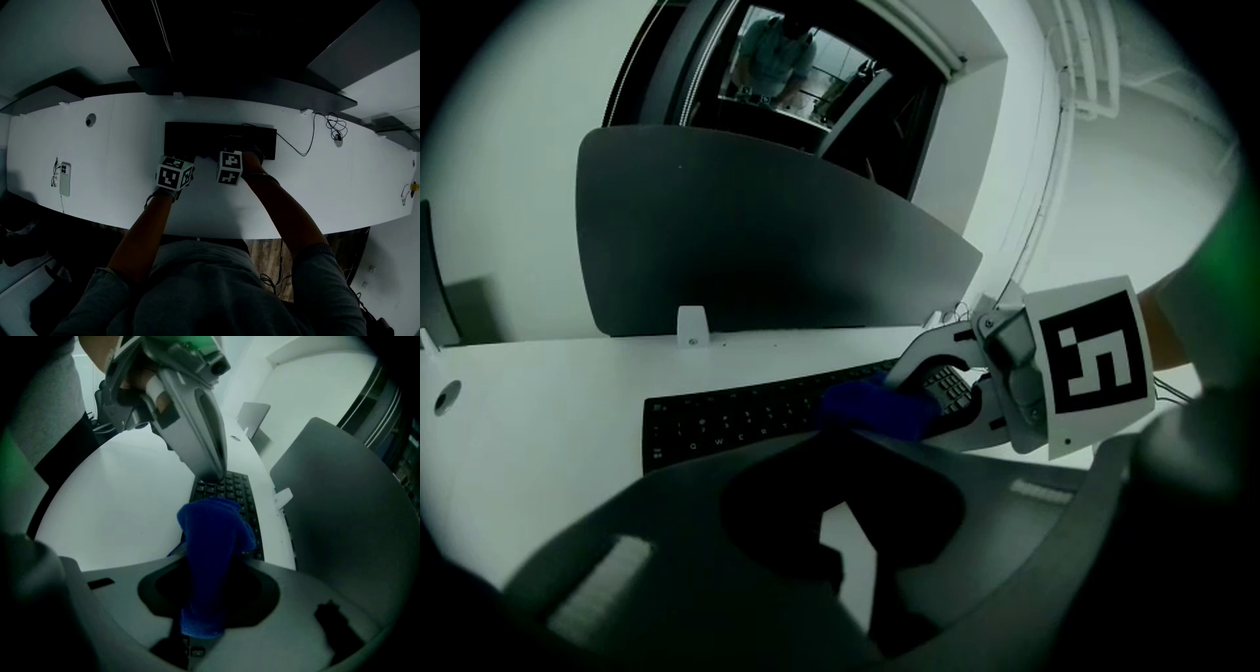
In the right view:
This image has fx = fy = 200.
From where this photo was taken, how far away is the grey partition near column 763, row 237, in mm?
216 mm
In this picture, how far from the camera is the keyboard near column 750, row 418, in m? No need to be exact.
0.16 m
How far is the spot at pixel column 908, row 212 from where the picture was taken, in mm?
293 mm
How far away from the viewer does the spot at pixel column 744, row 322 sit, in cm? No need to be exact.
27 cm
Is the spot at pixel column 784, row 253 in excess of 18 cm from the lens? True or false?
True
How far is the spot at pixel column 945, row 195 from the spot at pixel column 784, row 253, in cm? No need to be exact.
62 cm
